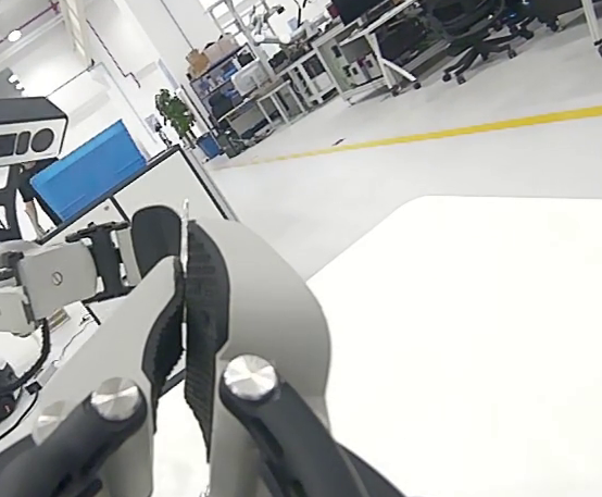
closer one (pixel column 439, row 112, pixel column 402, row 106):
pixel column 439, row 112
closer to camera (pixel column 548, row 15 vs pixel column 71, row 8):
pixel column 548, row 15
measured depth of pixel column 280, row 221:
383 centimeters
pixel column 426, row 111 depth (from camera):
420 centimeters
